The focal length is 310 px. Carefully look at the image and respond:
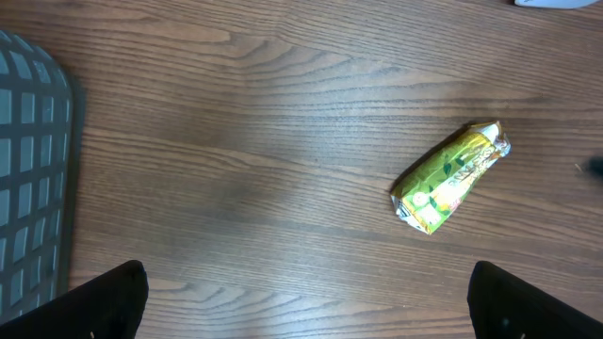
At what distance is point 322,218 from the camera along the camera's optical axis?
0.36 metres

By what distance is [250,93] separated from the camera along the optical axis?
1.083 ft

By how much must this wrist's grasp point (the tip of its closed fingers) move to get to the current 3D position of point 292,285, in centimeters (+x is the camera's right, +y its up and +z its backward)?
(-1.1, -10.5, -27.3)

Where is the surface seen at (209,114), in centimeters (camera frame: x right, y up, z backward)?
(-10.1, 6.1, -33.0)

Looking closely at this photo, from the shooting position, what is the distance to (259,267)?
1.187ft

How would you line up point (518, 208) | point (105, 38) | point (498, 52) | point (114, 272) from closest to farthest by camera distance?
point (114, 272)
point (105, 38)
point (498, 52)
point (518, 208)

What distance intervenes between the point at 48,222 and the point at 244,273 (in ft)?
0.65

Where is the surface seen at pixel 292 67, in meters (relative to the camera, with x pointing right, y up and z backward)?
(-0.011, 0.111, -0.330)

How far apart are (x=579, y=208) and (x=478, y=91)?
206 mm

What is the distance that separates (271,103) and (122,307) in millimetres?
273

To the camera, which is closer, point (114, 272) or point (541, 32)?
point (114, 272)

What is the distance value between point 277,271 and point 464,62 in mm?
323

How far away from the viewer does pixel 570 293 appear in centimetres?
40.1

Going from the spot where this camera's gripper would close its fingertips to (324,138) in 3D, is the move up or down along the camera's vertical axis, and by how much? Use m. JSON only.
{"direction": "up", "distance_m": 0.069}

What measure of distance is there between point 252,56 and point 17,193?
0.23 meters

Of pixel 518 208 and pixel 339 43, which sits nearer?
pixel 339 43

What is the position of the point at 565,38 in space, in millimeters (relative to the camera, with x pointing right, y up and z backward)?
(303, 153, -349)

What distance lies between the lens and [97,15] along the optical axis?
0.31m

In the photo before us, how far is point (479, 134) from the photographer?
0.33 metres

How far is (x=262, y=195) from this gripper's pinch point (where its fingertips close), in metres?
0.26

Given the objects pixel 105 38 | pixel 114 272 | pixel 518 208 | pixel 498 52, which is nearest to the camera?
pixel 114 272

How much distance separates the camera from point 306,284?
0.37 meters

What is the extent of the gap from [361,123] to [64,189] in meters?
0.31

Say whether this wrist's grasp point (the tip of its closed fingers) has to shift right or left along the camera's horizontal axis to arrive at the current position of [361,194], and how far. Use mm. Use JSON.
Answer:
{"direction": "right", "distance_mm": 69}

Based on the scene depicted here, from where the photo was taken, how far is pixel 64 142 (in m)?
0.29

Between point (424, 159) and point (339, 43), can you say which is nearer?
point (339, 43)

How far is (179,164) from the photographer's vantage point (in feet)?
1.10
